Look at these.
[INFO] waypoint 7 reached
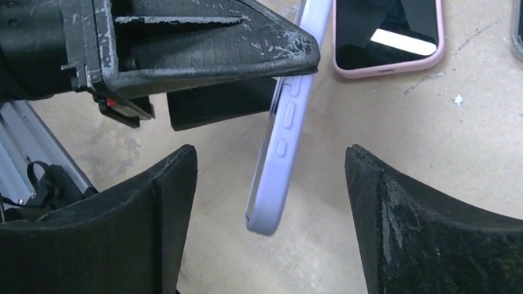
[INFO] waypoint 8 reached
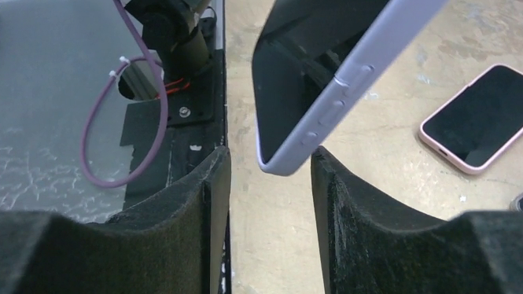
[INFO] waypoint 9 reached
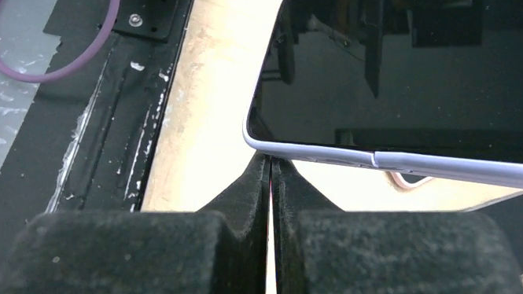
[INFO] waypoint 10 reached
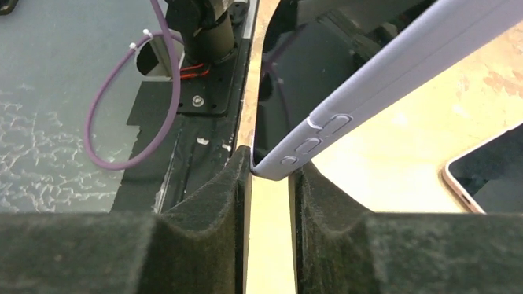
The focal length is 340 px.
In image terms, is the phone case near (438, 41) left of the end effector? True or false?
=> false
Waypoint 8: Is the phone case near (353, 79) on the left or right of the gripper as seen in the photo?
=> right
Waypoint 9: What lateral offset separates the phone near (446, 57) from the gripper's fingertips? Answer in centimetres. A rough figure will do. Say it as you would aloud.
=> right five centimetres
